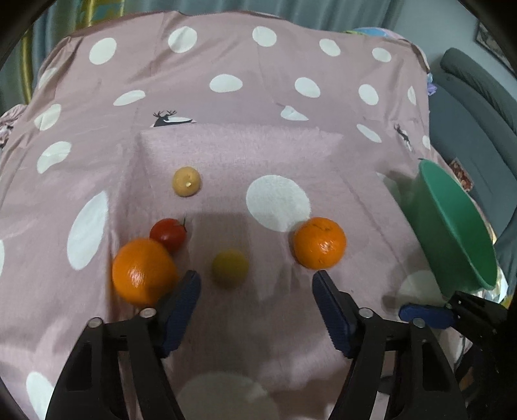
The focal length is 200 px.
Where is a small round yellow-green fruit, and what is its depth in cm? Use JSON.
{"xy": [230, 264], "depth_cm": 13.2}
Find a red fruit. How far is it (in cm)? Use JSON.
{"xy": [169, 232], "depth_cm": 13.5}
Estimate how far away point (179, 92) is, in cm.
30.8
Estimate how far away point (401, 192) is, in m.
0.256
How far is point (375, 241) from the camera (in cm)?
17.6
